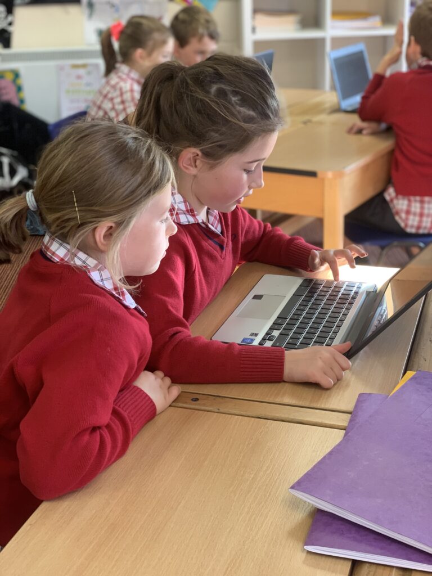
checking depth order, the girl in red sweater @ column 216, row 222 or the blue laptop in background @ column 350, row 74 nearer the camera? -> the girl in red sweater
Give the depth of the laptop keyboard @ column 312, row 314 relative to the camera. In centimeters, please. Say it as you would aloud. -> one hundred fifty-nine centimetres
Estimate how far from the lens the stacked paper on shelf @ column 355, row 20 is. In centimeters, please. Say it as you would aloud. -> four hundred eleven centimetres
